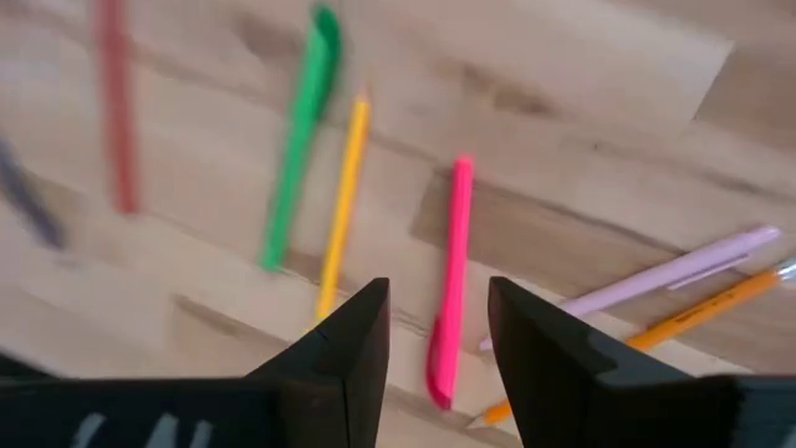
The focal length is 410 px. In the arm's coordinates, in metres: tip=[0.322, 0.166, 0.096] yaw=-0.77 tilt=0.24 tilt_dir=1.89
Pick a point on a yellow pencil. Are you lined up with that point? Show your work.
Yellow pencil: at (361, 113)
Spot straight below the gripper: (468, 216)
Gap right in the image ≈ -0.054 m
Gap up in the image ≈ 0.049 m
Image right, in the arm's axes = (cos(yaw), sin(yaw)) = (cos(-0.77), sin(-0.77)) = (0.718, -0.696)
Image up, in the arm's axes = (-sin(yaw), cos(yaw)) = (0.696, 0.718)
Move = gap right × image right + gap up × image up = -0.054 × (0.718, -0.696) + 0.049 × (0.696, 0.718) = (-0.005, 0.073) m
New position = tip + move = (0.322, 0.166) + (-0.005, 0.073) = (0.317, 0.239) m
Length of the move = √((-0.005)² + 0.073²) = 0.073 m
Lined up (within 0.02 m)? 0.073 ≥ 0.02, so no
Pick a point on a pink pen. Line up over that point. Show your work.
Pink pen: at (445, 335)
Spot straight below the gripper: (468, 216)
Gap right in the image ≈ -0.009 m
Gap up in the image ≈ -0.065 m
Image right, in the arm's axes = (cos(yaw), sin(yaw)) = (cos(-0.77), sin(-0.77)) = (0.718, -0.696)
Image up, in the arm's axes = (-sin(yaw), cos(yaw)) = (0.696, 0.718)
Move = gap right × image right + gap up × image up = -0.009 × (0.718, -0.696) + (-0.065) × (0.696, 0.718) = (-0.052, -0.040) m
New position = tip + move = (0.322, 0.166) + (-0.052, -0.040) = (0.270, 0.126) m
Length of the move = √((-0.052)² + (-0.040)²) = 0.066 m
Lined up before moving (within 0.02 m)? 0.066 ≥ 0.02, so no
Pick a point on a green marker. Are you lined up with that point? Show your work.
Green marker: at (321, 56)
Spot straight below the gripper: (468, 216)
Gap right in the image ≈ -0.072 m
Gap up in the image ≈ 0.075 m
Image right, in the arm's axes = (cos(yaw), sin(yaw)) = (cos(-0.77), sin(-0.77)) = (0.718, -0.696)
Image up, in the arm's axes = (-sin(yaw), cos(yaw)) = (0.696, 0.718)
Move = gap right × image right + gap up × image up = -0.072 × (0.718, -0.696) + 0.075 × (0.696, 0.718) = (0.001, 0.104) m
New position = tip + move = (0.322, 0.166) + (0.001, 0.104) = (0.323, 0.270) m
Length of the move = √(0.001² + 0.104²) = 0.104 m
Lined up (within 0.02 m)? 0.104 ≥ 0.02, so no
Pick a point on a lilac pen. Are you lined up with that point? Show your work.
Lilac pen: at (719, 255)
Spot straight below the gripper: (468, 216)
Gap right in the image ≈ 0.118 m
Gap up in the image ≈ -0.015 m
Image right, in the arm's axes = (cos(yaw), sin(yaw)) = (cos(-0.77), sin(-0.77)) = (0.718, -0.696)
Image up, in the arm's axes = (-sin(yaw), cos(yaw)) = (0.696, 0.718)
Move = gap right × image right + gap up × image up = 0.118 × (0.718, -0.696) + (-0.015) × (0.696, 0.718) = (0.074, -0.093) m
New position = tip + move = (0.322, 0.166) + (0.074, -0.093) = (0.396, 0.073) m
Length of the move = √(0.074² + (-0.093)²) = 0.119 m
Lined up (within 0.02 m)? 0.119 ≥ 0.02, so no
